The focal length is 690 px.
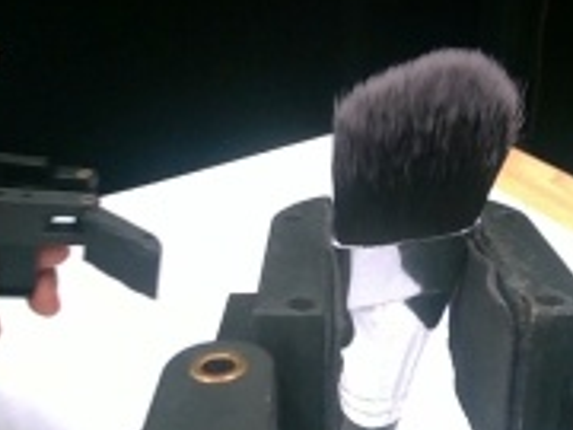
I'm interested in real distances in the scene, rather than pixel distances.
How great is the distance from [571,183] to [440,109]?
56.3cm

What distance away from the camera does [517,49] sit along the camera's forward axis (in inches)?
57.78

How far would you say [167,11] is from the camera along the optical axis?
41.16 inches

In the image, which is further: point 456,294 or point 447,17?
point 447,17

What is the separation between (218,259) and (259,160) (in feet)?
0.520

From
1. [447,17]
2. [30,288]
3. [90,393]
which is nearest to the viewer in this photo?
[30,288]

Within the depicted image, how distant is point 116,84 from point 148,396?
0.752 metres

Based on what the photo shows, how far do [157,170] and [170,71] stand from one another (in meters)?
0.170

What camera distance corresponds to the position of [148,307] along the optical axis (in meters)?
0.447

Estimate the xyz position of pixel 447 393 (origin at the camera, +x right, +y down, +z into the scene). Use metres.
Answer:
(0.087, 0.095, 0.366)

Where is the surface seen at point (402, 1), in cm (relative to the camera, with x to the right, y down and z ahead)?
(22.8, -41.5, 132.9)

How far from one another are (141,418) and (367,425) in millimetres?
267

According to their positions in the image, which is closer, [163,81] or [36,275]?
[36,275]

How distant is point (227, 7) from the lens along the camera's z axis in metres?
1.105

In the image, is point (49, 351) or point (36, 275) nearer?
point (36, 275)

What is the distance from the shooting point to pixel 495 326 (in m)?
0.081

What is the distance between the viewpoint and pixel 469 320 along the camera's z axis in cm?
9.0

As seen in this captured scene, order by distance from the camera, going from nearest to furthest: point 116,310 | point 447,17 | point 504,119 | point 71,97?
point 504,119
point 116,310
point 71,97
point 447,17

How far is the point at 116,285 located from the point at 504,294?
0.416m

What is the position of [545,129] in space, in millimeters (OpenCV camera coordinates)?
(595, -197, 1544)

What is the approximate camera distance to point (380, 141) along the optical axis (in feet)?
0.266

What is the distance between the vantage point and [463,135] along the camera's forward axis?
0.080 m

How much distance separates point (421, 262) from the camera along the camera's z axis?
9.2 cm
